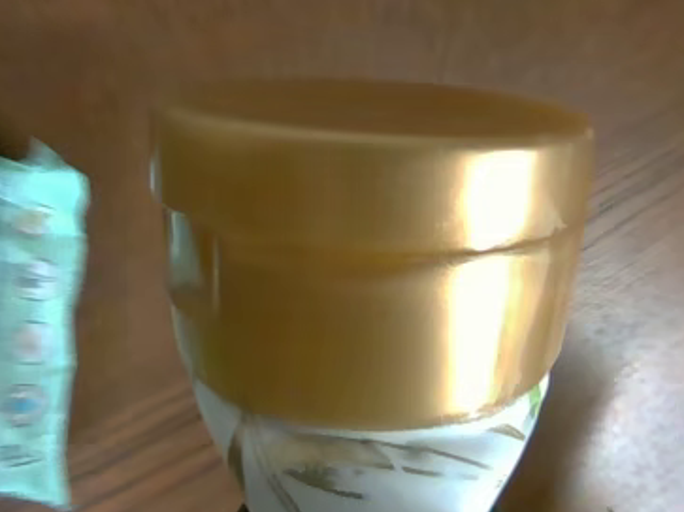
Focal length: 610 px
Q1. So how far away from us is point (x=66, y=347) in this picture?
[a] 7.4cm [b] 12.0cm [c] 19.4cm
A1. c

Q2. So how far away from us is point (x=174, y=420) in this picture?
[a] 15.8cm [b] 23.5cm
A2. b

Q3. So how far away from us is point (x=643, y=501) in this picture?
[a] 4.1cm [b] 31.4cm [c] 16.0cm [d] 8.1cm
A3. b

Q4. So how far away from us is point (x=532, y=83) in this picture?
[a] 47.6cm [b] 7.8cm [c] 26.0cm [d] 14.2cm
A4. c

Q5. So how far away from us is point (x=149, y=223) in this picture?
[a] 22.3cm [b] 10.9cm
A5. a

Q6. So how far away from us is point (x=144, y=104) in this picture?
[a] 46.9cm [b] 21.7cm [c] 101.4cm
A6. b

